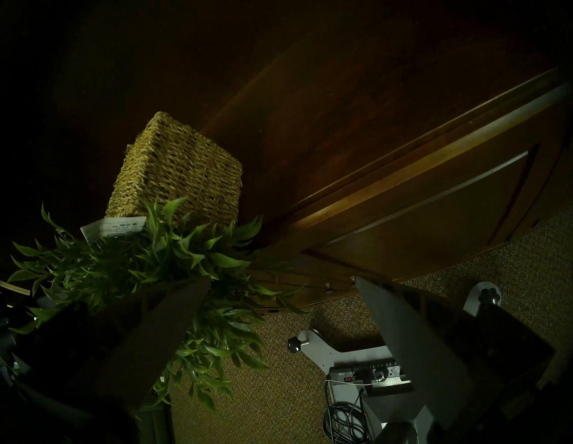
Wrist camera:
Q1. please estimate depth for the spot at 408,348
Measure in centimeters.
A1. The depth is 7.5 cm.

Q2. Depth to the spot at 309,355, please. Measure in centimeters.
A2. The camera is 84.3 cm from the spot at 309,355.

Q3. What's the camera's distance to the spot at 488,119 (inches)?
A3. Close to 5.2 in.

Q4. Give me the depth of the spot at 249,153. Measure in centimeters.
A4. Around 29.9 cm.

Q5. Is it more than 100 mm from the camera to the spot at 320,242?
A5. yes

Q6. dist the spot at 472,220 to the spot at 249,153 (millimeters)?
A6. They're about 356 mm apart.

